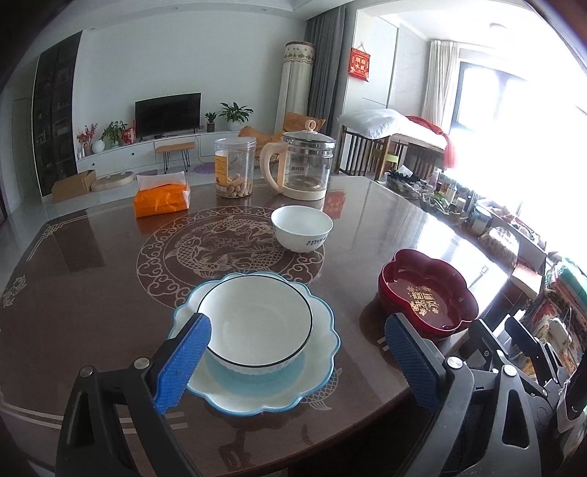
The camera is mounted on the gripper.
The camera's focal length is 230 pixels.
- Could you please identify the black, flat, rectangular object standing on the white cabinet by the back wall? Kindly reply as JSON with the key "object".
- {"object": "television"}
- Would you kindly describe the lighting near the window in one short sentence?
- Bright daylight from the window on the right washes out that side of the photo.
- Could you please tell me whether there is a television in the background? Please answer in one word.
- Yes
- Taking the scalloped blue-edged plate at (319, 366) as the closer one, how much farther is point (426, 108), in centimeters?
- 227.0 cm
- Tell me how far into the scene the red flower-shaped dish at (427, 294) sits, measured from the camera. In centimeters, please.
- 33.2 cm
- From this vantage point, how far off is the orange tissue pack at (161, 198), in centimeters?
- 46.8 cm
